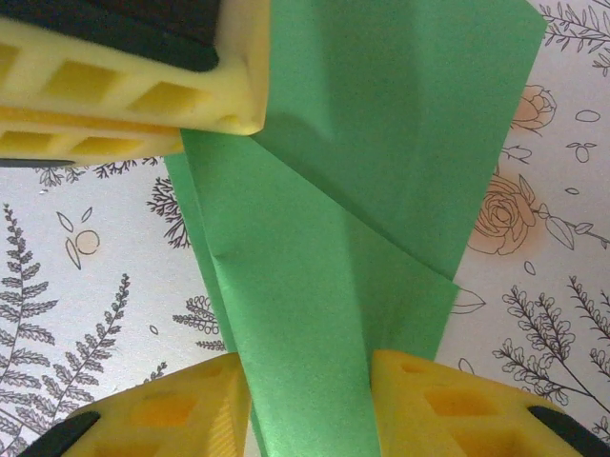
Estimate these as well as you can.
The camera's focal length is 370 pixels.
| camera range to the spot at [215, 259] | 9cm |
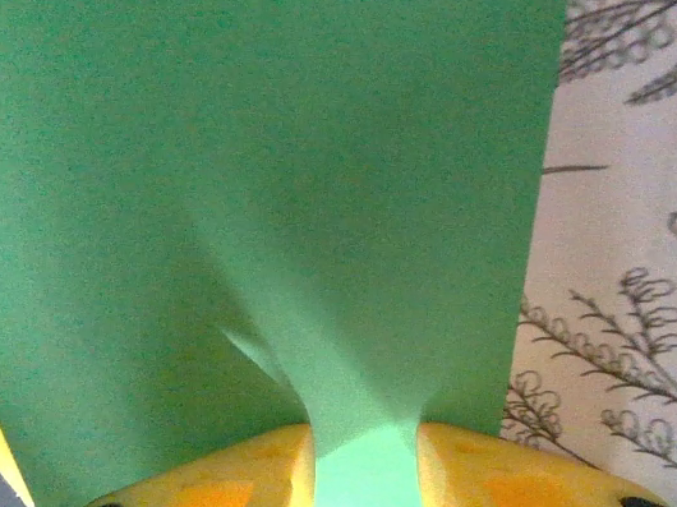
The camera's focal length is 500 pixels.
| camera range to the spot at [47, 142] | 9cm |
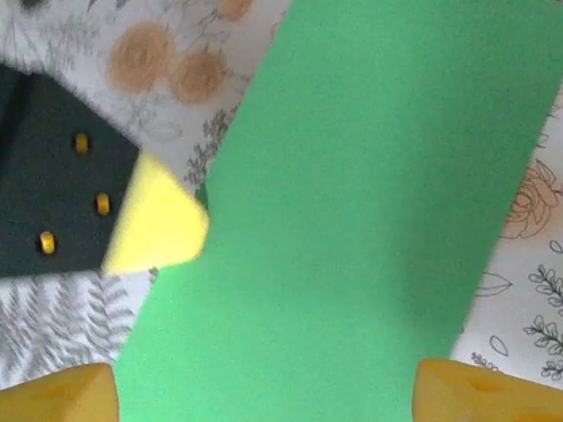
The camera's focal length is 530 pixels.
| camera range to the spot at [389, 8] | 20cm |
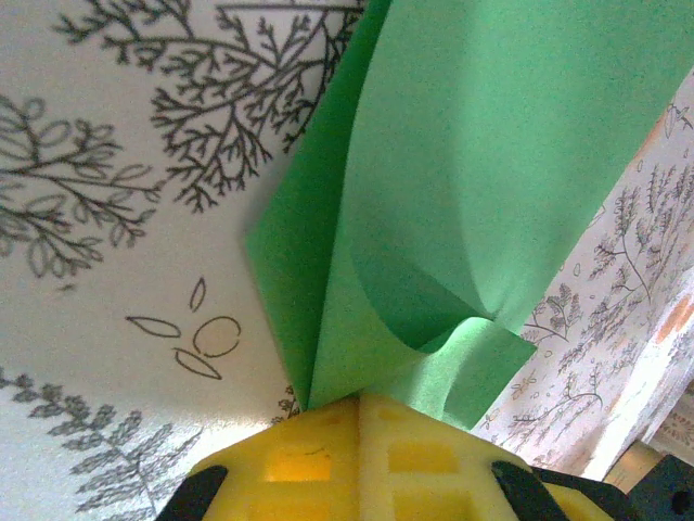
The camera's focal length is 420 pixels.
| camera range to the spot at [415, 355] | 9cm |
